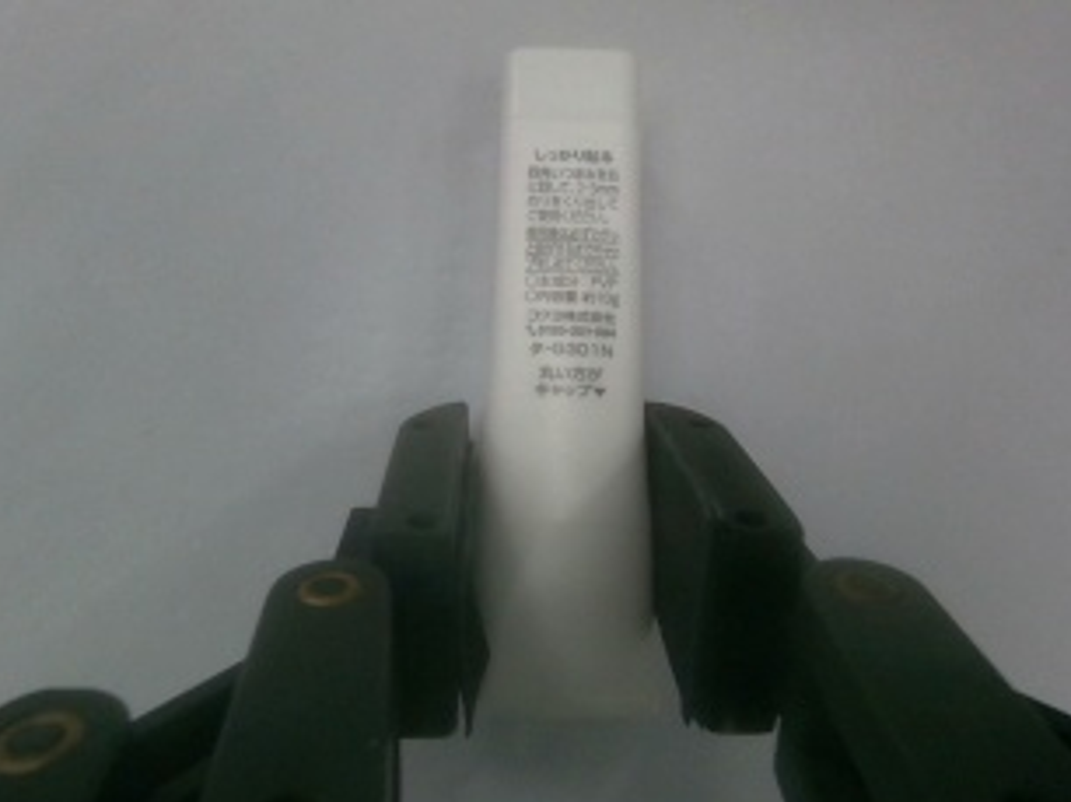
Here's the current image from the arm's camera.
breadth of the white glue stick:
19 mm
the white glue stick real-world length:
93 mm
